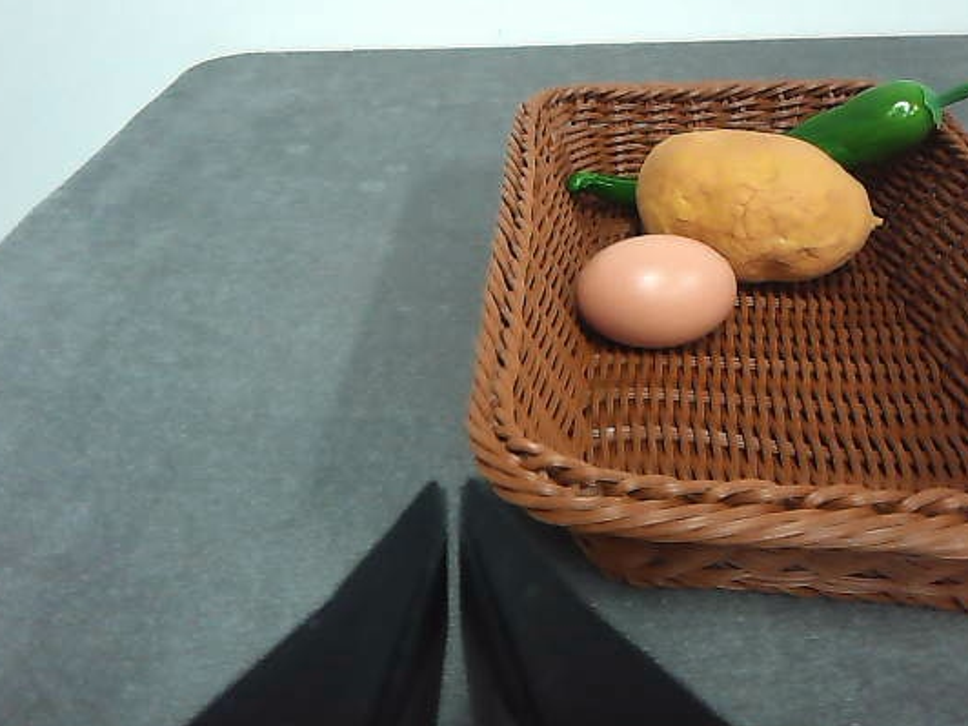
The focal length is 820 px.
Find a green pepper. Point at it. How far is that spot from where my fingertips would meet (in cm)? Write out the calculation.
Where the fingertips would meet: at (460, 505), depth ≈ 12.3 cm
Green pepper: at (887, 119), depth ≈ 35.9 cm
Ahead = object depth − fingertip depth = 35.9 − 12.3 = 23.6 cm
Right of the fingertips ≈ 18.6 cm
Down from the fingertips ≈ -11.1 cm
Total distance = √(ahead² + right² + down²) = √(23.6² + 18.6² + (-11.1)²) = 32.0 cm
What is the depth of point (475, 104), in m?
0.596
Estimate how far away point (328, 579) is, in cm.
25.2
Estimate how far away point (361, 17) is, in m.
0.697
